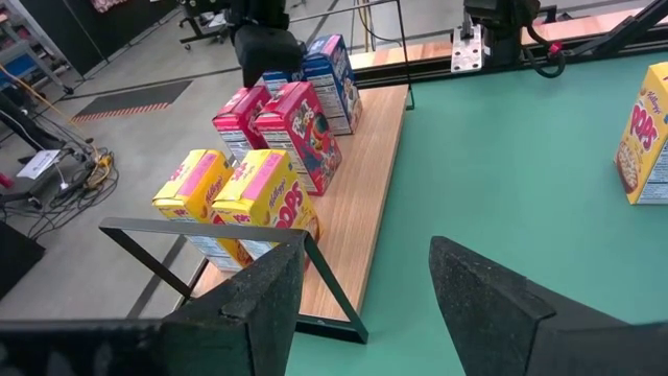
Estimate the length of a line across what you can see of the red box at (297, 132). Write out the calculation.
Real span ≈ 13.1 cm
Opposite edges: (277, 92), (326, 189)
Span in pixels = √((326 - 277)² + (189 - 92)²) = 109 px
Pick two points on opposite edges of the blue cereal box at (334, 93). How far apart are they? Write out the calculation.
Real span ≈ 13.6 cm
Opposite edges: (318, 38), (346, 134)
Span in pixels = √((346 - 318)² + (134 - 38)²) = 100 px
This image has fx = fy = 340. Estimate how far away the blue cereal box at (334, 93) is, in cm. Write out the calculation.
Distance = focal length · real span / span in pixels = 340 · 13.6 / 100 = 46.2 cm
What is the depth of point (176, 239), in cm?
181.2
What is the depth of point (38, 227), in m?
2.312
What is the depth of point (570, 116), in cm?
45.7
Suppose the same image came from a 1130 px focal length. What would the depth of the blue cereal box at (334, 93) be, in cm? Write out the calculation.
Distance = focal length · real span / span in pixels = 1130 · 13.6 / 100 = 153.7 cm
